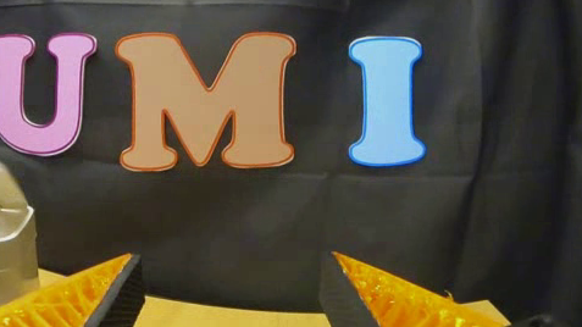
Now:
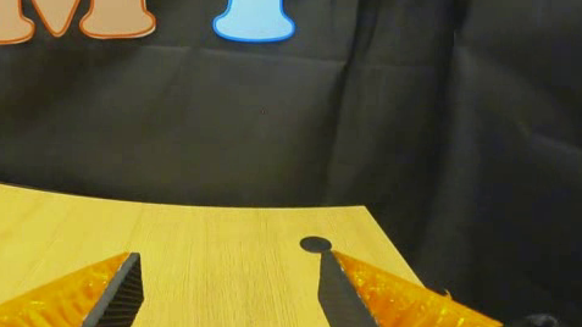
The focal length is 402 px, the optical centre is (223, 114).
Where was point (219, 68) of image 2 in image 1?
[354, 192]
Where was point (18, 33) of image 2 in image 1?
[162, 162]
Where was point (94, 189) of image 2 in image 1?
[233, 307]
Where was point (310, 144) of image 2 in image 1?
[443, 256]
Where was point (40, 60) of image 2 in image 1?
[181, 185]
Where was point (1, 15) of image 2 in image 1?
[145, 144]
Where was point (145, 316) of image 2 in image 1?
out of view
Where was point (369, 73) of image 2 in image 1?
[494, 183]
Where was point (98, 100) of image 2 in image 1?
[243, 224]
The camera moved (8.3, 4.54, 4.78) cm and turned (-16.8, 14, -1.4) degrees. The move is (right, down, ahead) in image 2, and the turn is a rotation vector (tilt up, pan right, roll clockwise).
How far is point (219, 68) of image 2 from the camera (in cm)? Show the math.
Match in image 1: (354, 192)
Lens distortion: too large to triangulate
Depth ≈ 75.6 cm
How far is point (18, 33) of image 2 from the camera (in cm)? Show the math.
Match in image 1: (162, 162)
Lens distortion: too large to triangulate
Depth ≈ 69.3 cm
